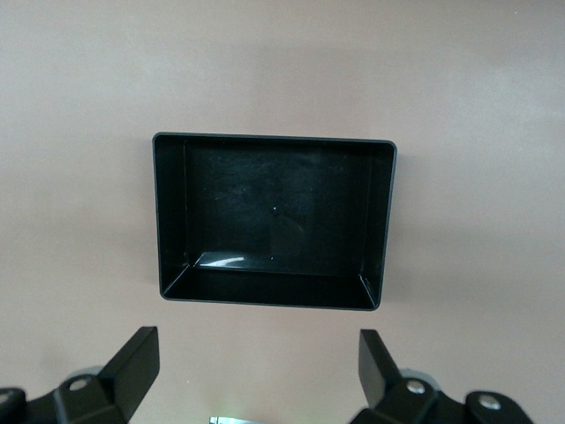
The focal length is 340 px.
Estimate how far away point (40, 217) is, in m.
0.584
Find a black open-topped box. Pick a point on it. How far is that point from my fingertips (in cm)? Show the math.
Where the fingertips would meet: at (262, 337), depth ≈ 16.4 cm
Black open-topped box: at (274, 138), depth ≈ 47.4 cm
Ahead = object depth - fingertip depth = 47.4 - 16.4 = 31.0 cm
Right of the fingertips ≈ -0.3 cm
Down from the fingertips ≈ -16.4 cm
Distance = √(ahead² + right² + down²) = √(31.0² + (-0.3)² + (-16.4)²) = 35.1 cm
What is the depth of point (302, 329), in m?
0.602
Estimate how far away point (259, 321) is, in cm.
60.4
